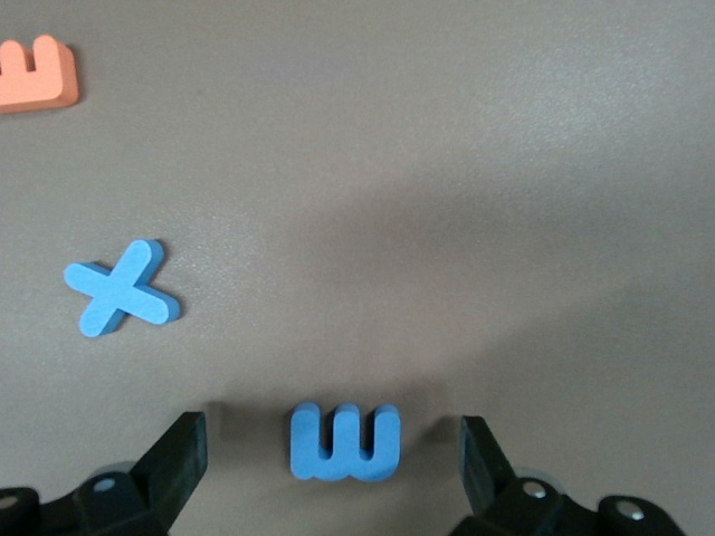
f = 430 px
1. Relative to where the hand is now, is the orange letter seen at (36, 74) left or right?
Left.
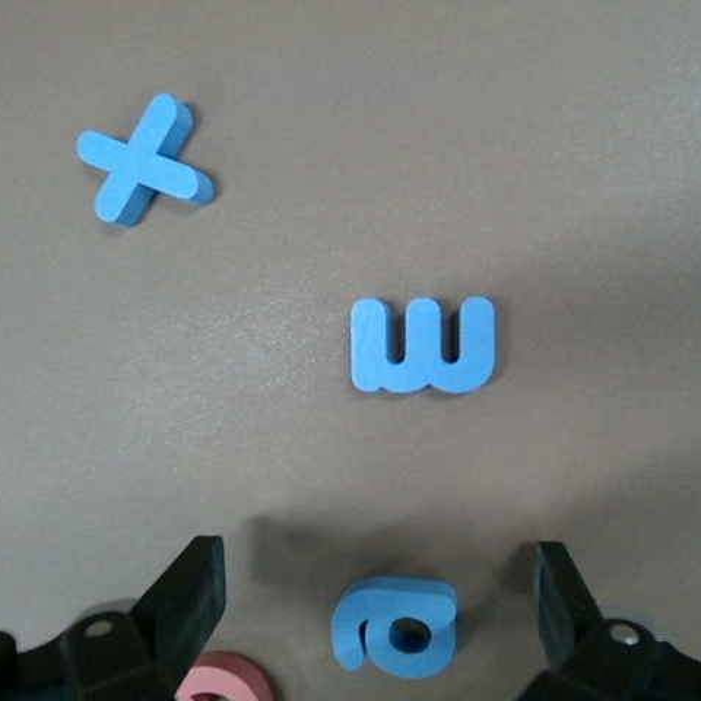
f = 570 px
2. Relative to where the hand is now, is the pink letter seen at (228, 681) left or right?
Left.
